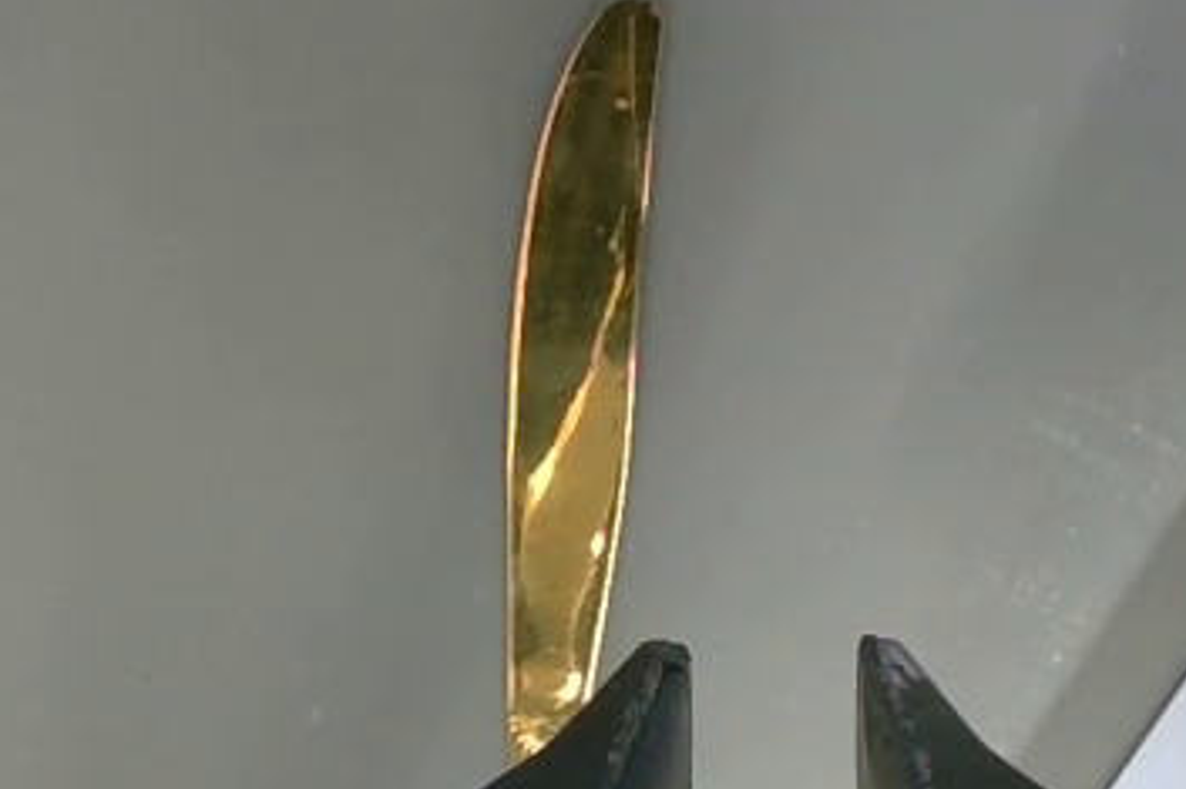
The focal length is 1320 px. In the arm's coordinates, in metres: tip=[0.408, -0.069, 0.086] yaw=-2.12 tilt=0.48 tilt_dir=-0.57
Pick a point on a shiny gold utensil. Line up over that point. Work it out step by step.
Shiny gold utensil: at (576, 307)
Spot straight below the gripper: (768, 461)
Gap right in the picture ≈ -0.030 m
Gap up in the picture ≈ 0.025 m
Picture right, in the arm's axes = (cos(yaw), sin(yaw)) = (cos(-2.12), sin(-2.12)) = (-0.522, -0.853)
Picture up, in the arm's axes = (-sin(yaw), cos(yaw)) = (0.853, -0.522)
Move = gap right * picture right + gap up * picture up = -0.030 * (-0.522, -0.853) + 0.025 * (0.853, -0.522) = (0.037, 0.013) m
New position = tip + move = (0.408, -0.069) + (0.037, 0.013) = (0.445, -0.056) m
Length of the move = sqrt(0.037^2 + 0.013^2) = 0.039 m
Lined up before the move (within 0.02 m)? 0.039 >= 0.02, so no
